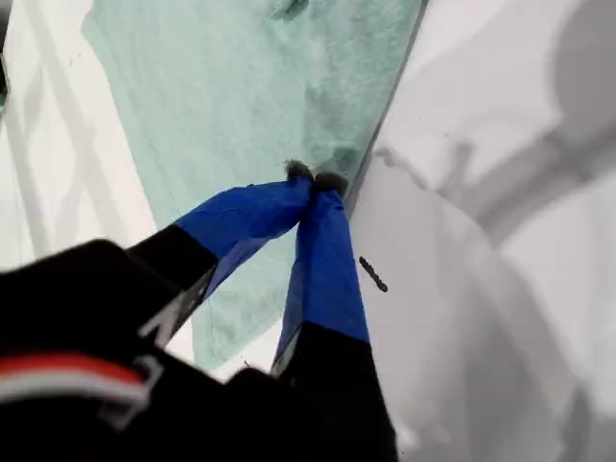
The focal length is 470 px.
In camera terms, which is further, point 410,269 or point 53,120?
point 53,120

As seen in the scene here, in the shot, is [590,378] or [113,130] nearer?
[590,378]

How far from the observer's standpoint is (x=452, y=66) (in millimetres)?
209

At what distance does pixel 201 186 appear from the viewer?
12.73 inches

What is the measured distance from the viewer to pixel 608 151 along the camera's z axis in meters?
0.171

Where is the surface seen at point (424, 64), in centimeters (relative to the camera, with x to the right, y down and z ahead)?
(5.5, -7.7, 21.8)

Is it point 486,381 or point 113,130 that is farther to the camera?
point 113,130

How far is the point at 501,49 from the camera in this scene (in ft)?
0.638

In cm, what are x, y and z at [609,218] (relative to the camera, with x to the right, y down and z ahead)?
(11.0, -0.5, 17.2)

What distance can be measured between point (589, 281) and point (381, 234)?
0.093 meters

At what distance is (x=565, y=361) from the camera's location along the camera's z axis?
0.608 feet

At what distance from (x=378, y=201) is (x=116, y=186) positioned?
28.7 centimetres

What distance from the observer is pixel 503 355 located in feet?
0.660

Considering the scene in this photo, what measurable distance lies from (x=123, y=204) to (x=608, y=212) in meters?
0.374

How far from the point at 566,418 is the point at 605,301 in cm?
4.9

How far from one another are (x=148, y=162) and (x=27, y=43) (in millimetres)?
340

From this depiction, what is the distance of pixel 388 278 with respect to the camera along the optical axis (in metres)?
0.239

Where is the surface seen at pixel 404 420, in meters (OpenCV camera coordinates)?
(0.049, 0.094, 0.235)

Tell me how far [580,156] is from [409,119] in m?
0.075

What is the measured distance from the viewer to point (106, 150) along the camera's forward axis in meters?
0.444

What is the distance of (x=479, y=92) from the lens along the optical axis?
0.660 ft
